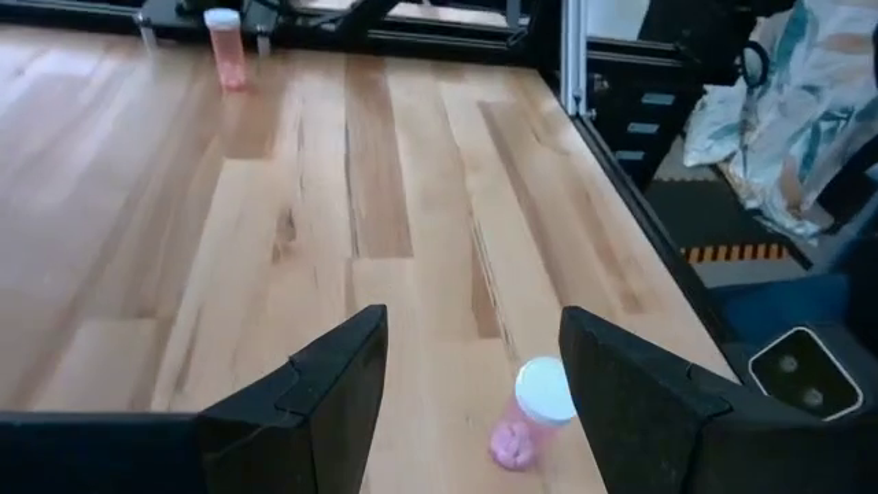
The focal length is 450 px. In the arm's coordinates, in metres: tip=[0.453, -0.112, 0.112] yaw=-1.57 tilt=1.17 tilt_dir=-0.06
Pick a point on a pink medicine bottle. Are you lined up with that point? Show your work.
Pink medicine bottle: pixel (541, 410)
Spot straight below the gripper: below the image
Gap right in the image ~ 0.036 m
Gap up in the image ~ 0.013 m
Image right, in the arm's axes = (cos(yaw), sin(yaw)) = (cos(-1.57), sin(-1.57)) = (0.001, -1.000)
Image up, in the arm's axes = (-sin(yaw), cos(yaw)) = (1.000, 0.001)
Move = gap right * image right + gap up * image up = 0.036 * (0.001, -1.000) + 0.013 * (1.000, 0.001) = (0.013, -0.036) m
Goal = tip + move = (0.453, -0.112) + (0.013, -0.036) = (0.466, -0.148) m
Length of the move = sqrt(0.013**2 + (-0.036)**2) = 0.038 m
Lined up (within 0.02 m)? 0.038 >= 0.02, so no
